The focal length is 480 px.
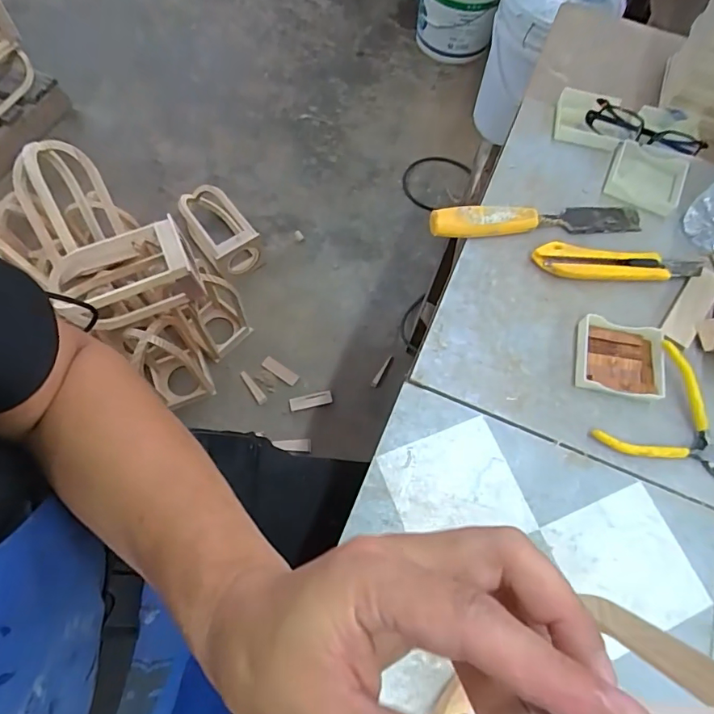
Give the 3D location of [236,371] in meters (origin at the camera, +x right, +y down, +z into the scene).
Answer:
(-0.297, 0.037, 1.174)

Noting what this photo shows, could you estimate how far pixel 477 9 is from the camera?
4.821ft

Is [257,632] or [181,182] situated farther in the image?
[181,182]

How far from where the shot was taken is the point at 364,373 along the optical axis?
119.2cm

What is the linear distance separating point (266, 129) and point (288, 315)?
615 millimetres

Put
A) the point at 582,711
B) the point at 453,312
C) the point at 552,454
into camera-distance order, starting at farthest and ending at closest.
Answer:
1. the point at 453,312
2. the point at 552,454
3. the point at 582,711

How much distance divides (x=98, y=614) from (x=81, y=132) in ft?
5.157

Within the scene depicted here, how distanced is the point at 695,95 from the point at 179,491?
68.0 centimetres

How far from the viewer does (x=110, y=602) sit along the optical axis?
0.328 meters

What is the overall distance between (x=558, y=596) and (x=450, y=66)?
6.053 ft

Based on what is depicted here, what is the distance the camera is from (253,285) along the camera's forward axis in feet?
4.111

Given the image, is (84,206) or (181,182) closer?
(84,206)

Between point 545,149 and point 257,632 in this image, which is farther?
point 545,149

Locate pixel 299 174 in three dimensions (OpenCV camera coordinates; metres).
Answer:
(-0.169, -0.535, 1.395)

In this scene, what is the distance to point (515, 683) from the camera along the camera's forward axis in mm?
139

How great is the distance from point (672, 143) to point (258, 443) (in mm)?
601

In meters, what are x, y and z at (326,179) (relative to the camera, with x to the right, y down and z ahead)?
(-0.090, -0.527, 1.417)

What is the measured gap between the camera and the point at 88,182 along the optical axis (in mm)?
1004

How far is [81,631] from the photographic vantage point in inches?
11.21

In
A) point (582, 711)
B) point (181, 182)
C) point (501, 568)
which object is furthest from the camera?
point (181, 182)

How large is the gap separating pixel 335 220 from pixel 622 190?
913 mm

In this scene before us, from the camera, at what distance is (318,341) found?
1.224 metres

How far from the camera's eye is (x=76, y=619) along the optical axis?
285 mm
